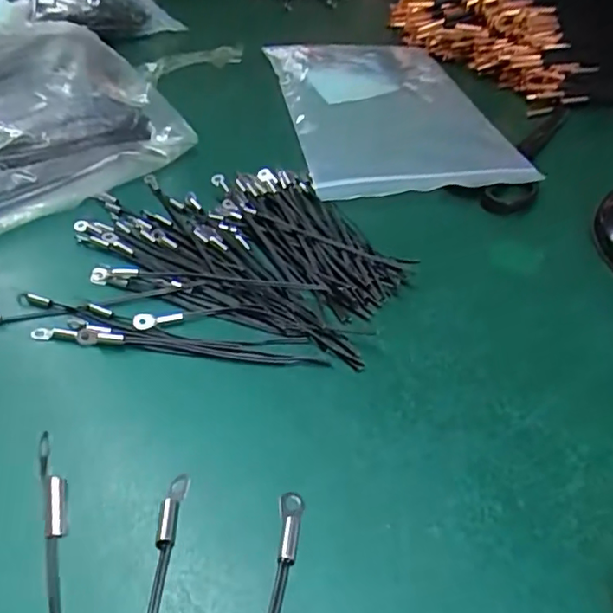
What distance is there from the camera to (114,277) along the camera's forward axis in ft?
1.035

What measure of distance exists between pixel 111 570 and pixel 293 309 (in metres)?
0.150

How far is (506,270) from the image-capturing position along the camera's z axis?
34.5cm

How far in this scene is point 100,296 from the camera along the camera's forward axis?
12.20 inches

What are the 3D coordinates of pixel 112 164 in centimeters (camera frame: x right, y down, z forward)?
(-12.8, -9.3, 38.1)

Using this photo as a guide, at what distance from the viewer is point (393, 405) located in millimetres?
273

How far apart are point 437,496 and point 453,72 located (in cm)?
43.3

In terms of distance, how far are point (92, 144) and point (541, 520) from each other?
0.330 metres

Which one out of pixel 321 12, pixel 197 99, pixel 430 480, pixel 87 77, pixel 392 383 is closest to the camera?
pixel 430 480

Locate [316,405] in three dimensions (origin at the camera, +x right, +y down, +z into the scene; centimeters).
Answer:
(0.5, 4.6, 26.9)

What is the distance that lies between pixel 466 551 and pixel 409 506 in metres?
0.027

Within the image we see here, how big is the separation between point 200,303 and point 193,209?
0.082 metres

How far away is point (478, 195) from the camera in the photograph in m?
0.390

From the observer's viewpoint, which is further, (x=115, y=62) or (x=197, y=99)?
(x=197, y=99)

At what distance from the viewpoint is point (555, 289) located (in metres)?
0.340

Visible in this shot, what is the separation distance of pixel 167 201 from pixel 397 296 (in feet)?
0.521

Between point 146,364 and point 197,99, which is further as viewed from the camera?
point 197,99

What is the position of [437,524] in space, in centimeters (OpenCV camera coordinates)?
(5.3, 8.9, 23.5)

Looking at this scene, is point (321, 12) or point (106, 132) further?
point (321, 12)

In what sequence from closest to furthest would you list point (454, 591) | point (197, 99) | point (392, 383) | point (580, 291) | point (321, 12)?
point (454, 591)
point (392, 383)
point (580, 291)
point (197, 99)
point (321, 12)

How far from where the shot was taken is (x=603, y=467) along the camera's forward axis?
0.838ft

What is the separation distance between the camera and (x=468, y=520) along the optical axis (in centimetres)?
23.7

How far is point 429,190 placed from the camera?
384 mm
